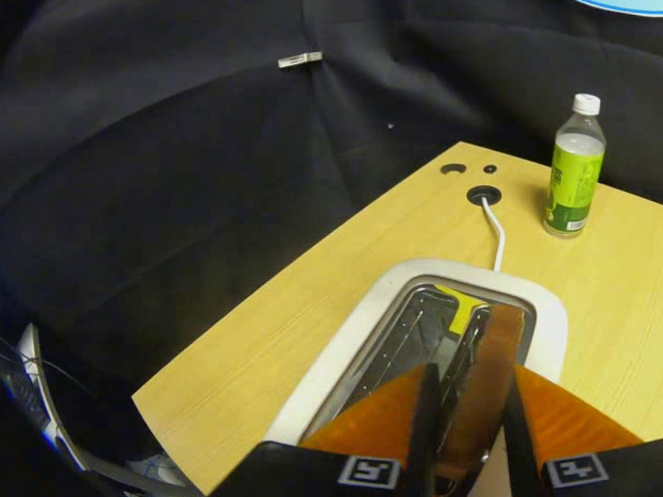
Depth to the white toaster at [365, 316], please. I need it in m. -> About 0.199 meters
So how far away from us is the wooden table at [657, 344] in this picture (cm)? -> About 22.9 centimeters
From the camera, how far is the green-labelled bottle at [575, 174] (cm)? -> About 31.9 centimeters
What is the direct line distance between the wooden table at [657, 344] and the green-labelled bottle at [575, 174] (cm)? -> About 24.8 centimeters
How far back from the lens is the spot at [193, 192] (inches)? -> About 28.6 inches
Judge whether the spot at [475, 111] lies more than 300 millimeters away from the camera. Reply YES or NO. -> YES
